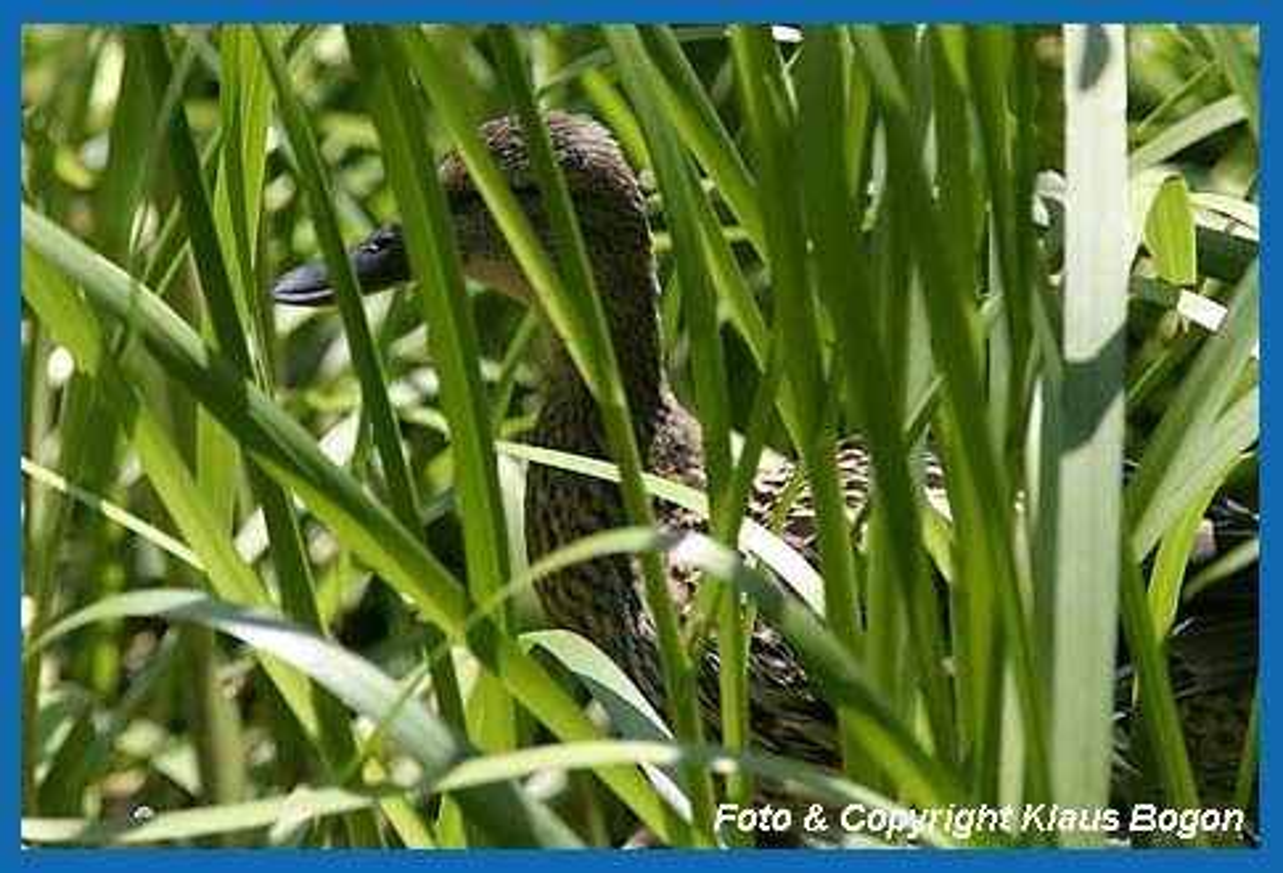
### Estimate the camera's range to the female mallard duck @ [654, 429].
Roughly 139.4 cm from the viewpoint.

